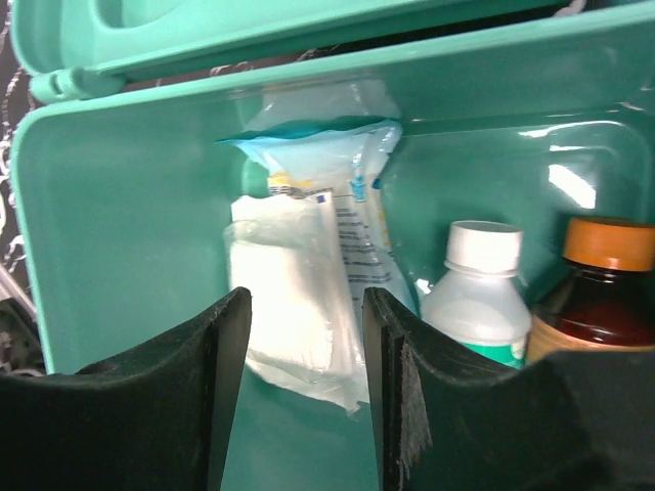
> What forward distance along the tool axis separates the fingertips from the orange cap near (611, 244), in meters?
0.009 meters.
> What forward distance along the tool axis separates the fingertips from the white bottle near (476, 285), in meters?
0.009 meters.
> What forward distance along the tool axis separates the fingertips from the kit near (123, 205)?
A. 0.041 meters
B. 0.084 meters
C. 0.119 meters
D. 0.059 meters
A
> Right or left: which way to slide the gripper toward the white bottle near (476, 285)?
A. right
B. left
A
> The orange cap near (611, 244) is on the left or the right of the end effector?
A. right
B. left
A
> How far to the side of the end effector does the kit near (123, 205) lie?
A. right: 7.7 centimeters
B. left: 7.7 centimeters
B
